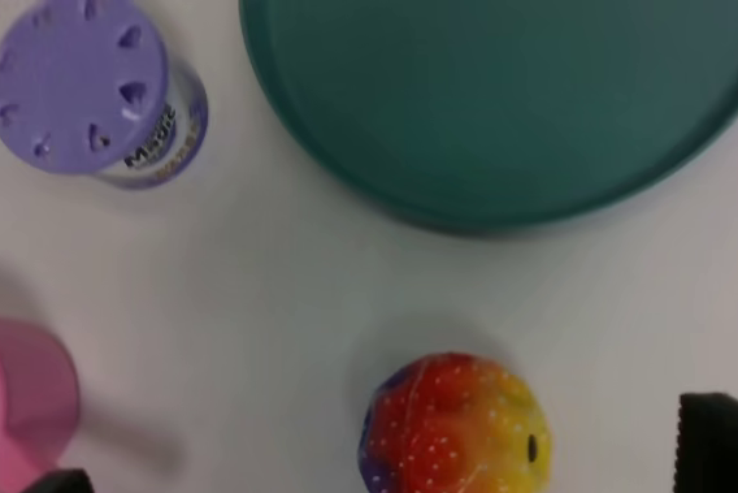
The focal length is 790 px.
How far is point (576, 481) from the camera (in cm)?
30.4
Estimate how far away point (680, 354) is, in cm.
30.6
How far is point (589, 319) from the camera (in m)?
0.317
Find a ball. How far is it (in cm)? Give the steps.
Pixel: (456, 448)
Edge pixels: (370, 406), (543, 492)
Apparent span = √((543 - 370)² + (492 - 406)²) = 193 px
Actual span ≈ 6.6 cm
Depth = focal length × actual span / apparent span = 790 × 6.6 / 193 = 27.0 cm
